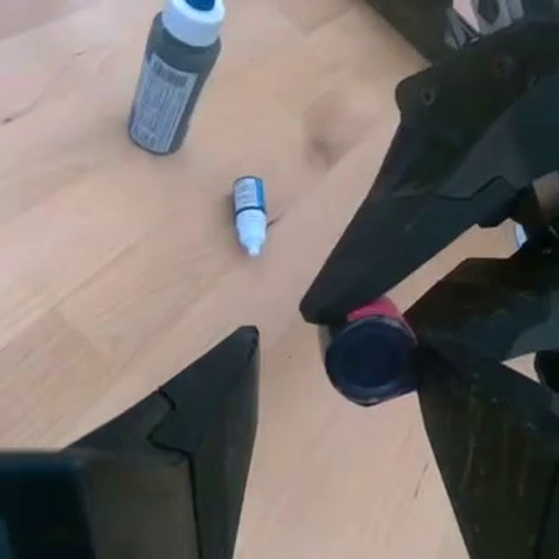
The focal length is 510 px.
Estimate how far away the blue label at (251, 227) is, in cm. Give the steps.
True span ≈ 4.8 cm
Edges: (247, 178), (254, 255)
Span in the image = sqrt((254 - 247)^2 + (255 - 178)^2) = 77 px
Distance = focal length * true span / span in the image = 510 * 4.8 / 77 = 31.8 cm
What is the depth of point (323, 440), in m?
0.272
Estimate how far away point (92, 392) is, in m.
0.233
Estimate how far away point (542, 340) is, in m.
0.130
